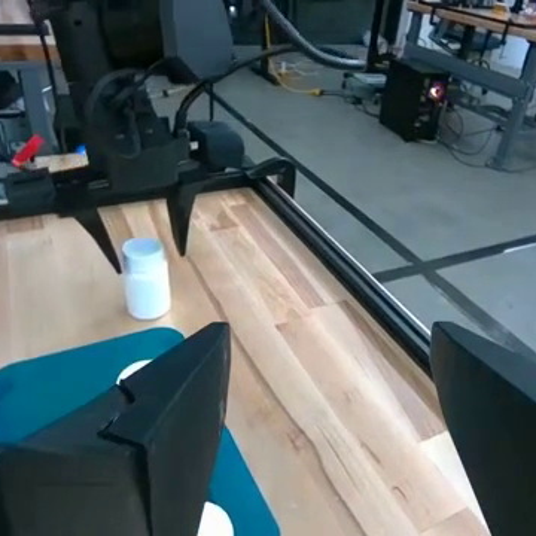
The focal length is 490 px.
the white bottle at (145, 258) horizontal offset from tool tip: 14.2 cm left
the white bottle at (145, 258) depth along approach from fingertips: 29.8 cm
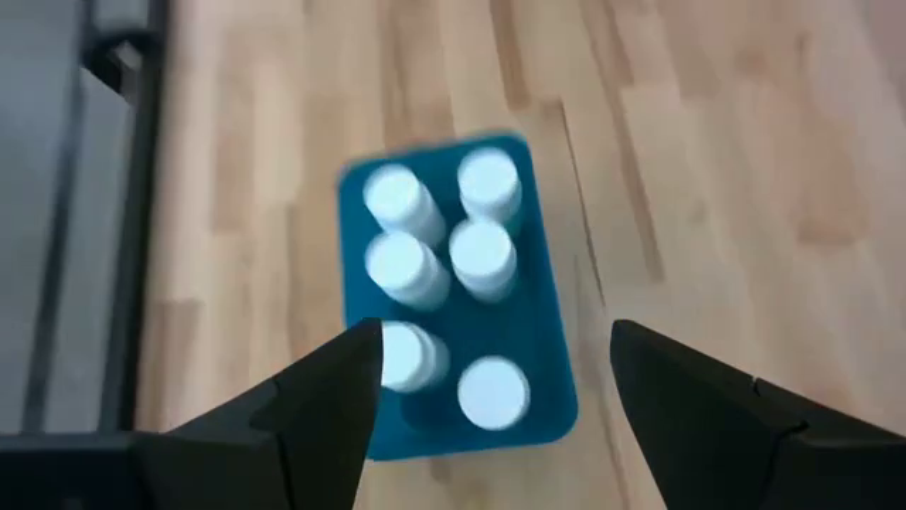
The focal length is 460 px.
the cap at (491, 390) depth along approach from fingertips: 10.7 cm
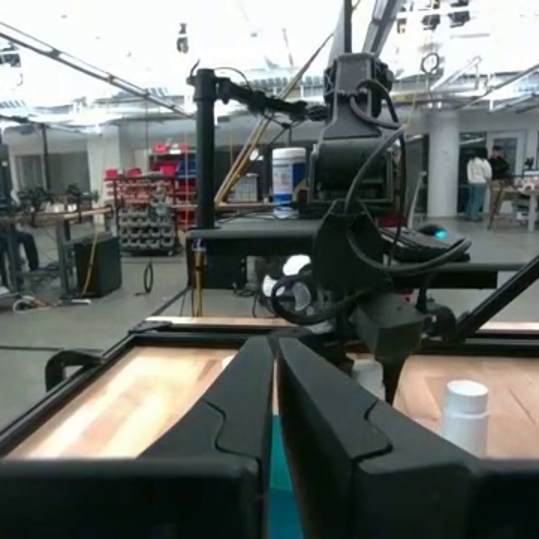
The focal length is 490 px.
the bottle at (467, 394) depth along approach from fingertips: 28.2 cm
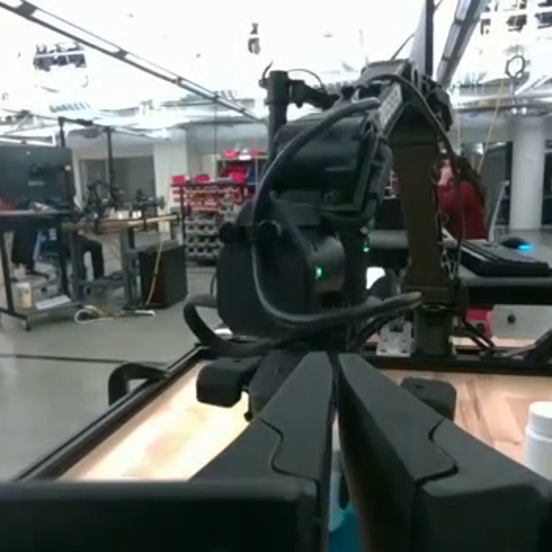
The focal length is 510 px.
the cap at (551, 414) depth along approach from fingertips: 28.1 cm
